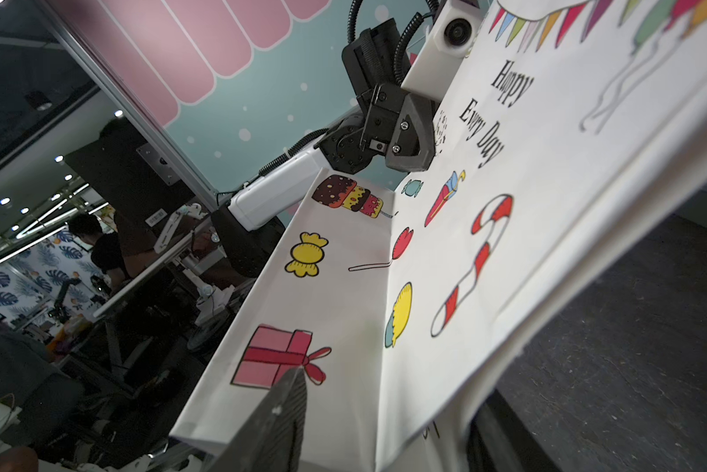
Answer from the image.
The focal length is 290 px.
How far does the paper at pixel x=680, y=20 sit from the gripper fingertips?
(A) 112 mm
(B) 197 mm
Answer: (A) 112 mm
